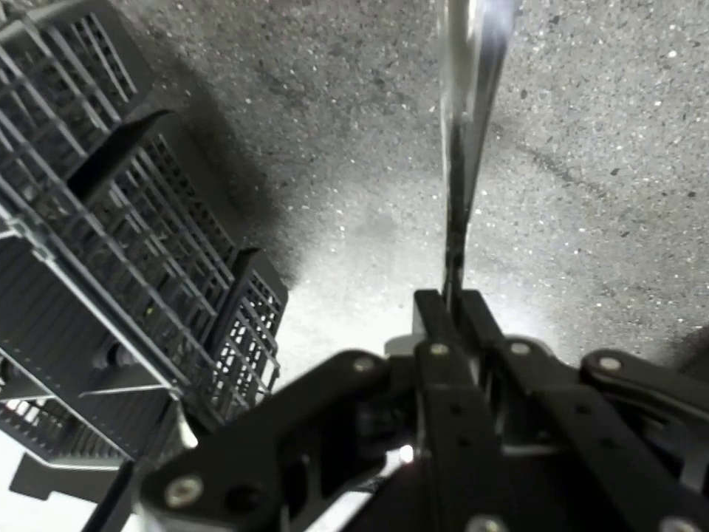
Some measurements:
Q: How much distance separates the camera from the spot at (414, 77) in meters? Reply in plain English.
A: 0.262 meters, roughly.
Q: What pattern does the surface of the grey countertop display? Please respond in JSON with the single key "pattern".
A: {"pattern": "speckled"}
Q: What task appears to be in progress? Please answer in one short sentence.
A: The gripper appears to be moving a shiny metal utensil near a dark slotted basket.
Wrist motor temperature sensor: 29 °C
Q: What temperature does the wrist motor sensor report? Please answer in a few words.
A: 29 °C
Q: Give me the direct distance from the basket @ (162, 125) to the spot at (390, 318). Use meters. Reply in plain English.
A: 0.197 meters or so.
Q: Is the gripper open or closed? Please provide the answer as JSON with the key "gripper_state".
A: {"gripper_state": "closed"}
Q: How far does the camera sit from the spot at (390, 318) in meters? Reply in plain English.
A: 0.386 meters or so.
